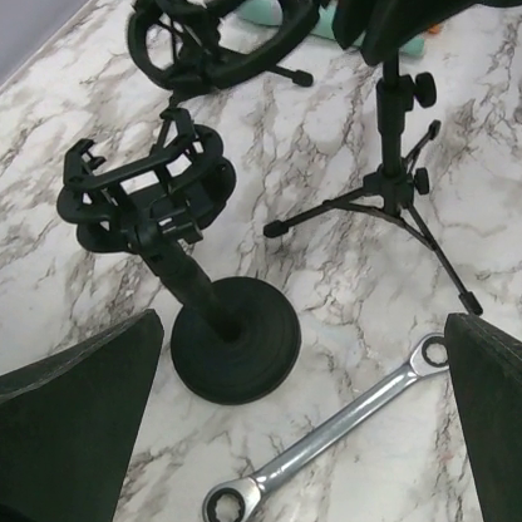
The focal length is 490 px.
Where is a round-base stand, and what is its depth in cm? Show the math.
Location: (237, 354)
Edges: (184, 383), (287, 301)
Size in pixels = √((287 - 184)² + (383 - 301)²) = 132 px
True size ≈ 10.8 cm
Depth = focal length × true size / size in pixels = 490 × 10.8 / 132 = 40.1 cm
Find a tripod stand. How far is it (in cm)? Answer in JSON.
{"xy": [393, 190], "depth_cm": 38.4}
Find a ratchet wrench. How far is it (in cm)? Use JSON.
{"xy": [324, 441], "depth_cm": 37.6}
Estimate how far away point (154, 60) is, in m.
0.577
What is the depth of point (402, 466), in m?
0.370
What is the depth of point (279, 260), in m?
0.452
